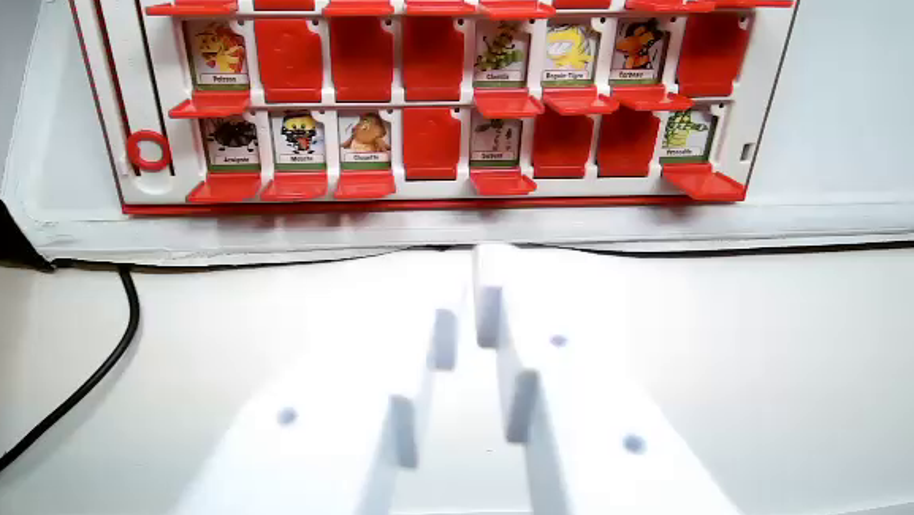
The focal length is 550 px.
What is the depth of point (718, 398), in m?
0.264
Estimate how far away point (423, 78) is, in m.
0.250
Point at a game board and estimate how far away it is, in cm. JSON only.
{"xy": [439, 38], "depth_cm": 24.3}
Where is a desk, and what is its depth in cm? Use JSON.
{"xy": [724, 338], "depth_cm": 27.5}
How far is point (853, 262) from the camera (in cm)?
29.4
